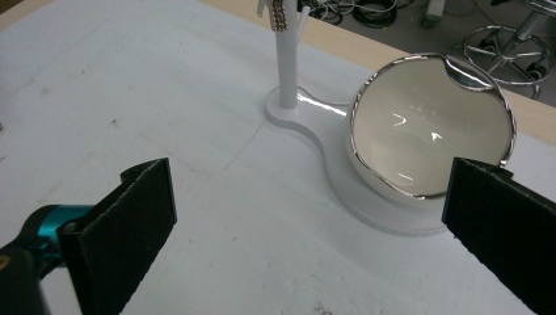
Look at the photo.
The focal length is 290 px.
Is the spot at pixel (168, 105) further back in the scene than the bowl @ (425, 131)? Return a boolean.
true
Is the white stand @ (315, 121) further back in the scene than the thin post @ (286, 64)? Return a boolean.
true
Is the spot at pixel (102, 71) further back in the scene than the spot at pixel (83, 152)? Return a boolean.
true
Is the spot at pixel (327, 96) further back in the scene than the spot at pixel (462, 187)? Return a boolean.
true
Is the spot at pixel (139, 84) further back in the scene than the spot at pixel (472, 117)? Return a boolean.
true
